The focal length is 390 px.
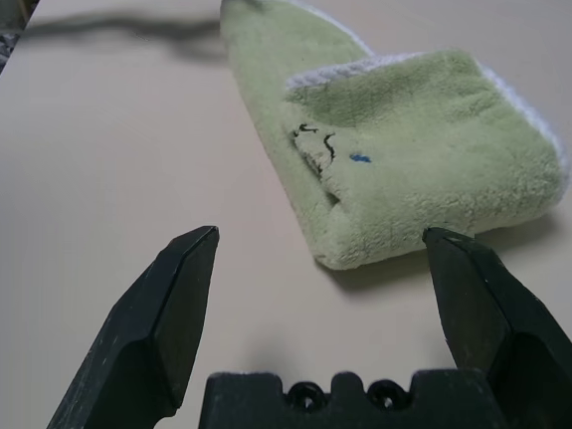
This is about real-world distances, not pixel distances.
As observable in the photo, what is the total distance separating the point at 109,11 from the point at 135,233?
1.083 ft

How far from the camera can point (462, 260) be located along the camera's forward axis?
0.330 feet

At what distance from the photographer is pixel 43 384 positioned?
0.146m

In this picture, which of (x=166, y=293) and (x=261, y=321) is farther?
(x=261, y=321)

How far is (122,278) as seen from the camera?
7.08 inches

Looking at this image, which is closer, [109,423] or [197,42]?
[109,423]

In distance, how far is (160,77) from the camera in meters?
0.313

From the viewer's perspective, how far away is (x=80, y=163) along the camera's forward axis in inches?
9.23

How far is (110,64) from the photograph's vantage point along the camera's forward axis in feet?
1.072

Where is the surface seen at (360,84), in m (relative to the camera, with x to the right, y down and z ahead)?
(0.040, -0.070, 0.211)

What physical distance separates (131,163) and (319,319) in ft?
0.489

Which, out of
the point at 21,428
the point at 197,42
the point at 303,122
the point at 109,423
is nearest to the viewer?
the point at 109,423

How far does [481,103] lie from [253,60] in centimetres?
15.8

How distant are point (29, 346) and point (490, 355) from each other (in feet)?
0.545

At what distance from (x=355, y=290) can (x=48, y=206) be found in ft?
0.549

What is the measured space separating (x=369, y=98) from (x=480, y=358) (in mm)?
156

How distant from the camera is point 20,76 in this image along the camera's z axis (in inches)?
12.18

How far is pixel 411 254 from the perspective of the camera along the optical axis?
195mm

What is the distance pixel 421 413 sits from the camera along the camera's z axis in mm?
61

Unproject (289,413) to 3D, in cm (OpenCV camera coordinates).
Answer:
(0.1, 3.1, 6.1)

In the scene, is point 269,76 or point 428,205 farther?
point 269,76

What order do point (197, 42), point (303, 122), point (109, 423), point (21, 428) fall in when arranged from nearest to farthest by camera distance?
point (109, 423) → point (21, 428) → point (303, 122) → point (197, 42)

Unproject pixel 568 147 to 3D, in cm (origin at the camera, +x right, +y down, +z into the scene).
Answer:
(18.8, -4.4, 26.1)
